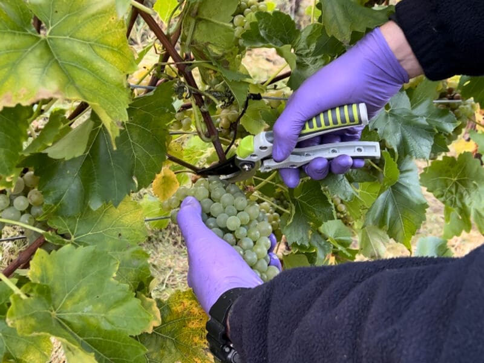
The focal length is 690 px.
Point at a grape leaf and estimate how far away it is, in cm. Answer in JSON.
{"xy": [109, 162], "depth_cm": 73.4}
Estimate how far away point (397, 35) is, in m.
0.823
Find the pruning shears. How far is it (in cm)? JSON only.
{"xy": [299, 156], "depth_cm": 80.8}
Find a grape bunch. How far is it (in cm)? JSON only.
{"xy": [232, 220], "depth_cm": 77.0}
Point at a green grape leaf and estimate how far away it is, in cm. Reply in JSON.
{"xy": [112, 238], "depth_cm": 72.8}
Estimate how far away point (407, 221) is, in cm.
99.3
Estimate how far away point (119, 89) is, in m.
0.623
